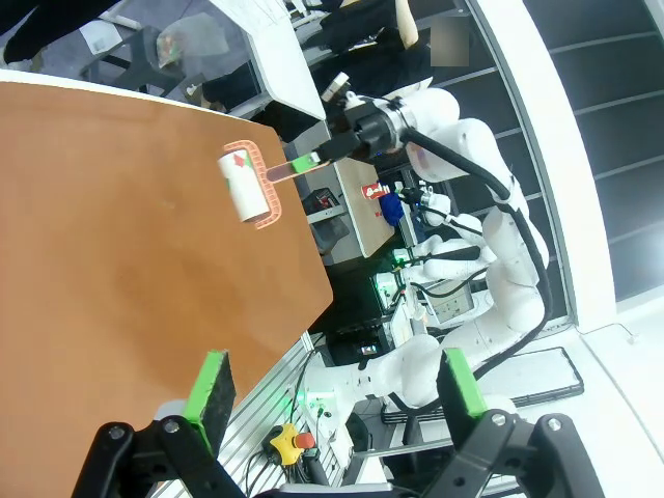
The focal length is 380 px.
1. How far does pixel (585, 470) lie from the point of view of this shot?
Relative to the camera, pixel (585, 470) sits at a depth of 7.4 cm.
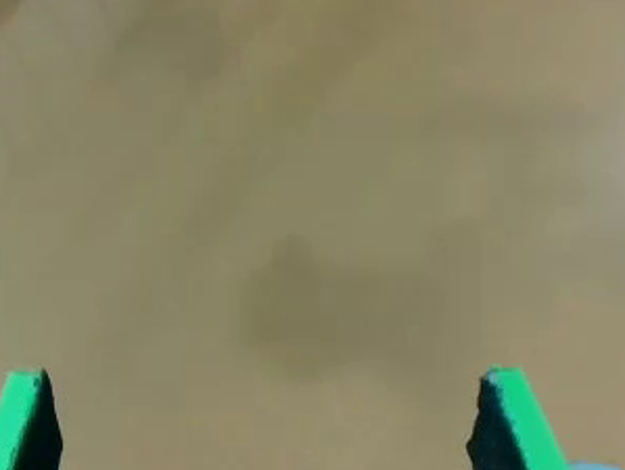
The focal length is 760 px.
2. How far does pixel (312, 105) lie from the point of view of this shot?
Relative to the camera, pixel (312, 105) sits at a depth of 33.9 cm.
